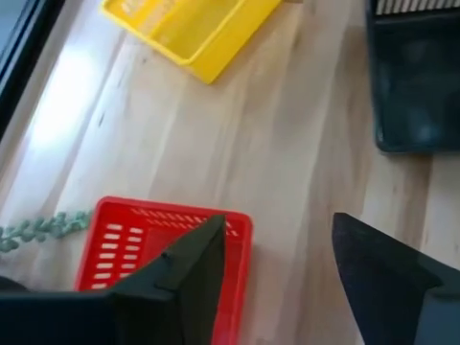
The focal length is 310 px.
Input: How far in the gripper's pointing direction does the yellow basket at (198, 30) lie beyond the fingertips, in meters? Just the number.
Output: 0.249
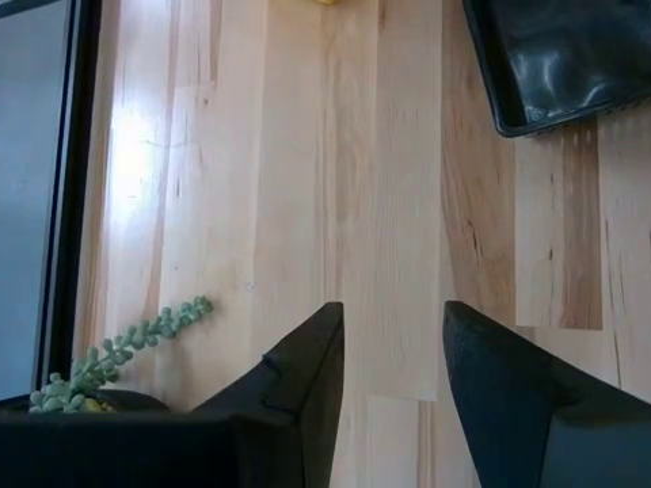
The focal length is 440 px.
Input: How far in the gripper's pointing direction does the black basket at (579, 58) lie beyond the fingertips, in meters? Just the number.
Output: 0.178
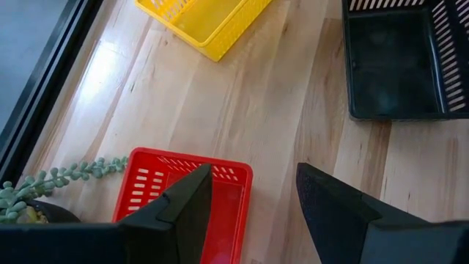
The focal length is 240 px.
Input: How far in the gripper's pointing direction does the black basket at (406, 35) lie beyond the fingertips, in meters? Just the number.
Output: 0.182
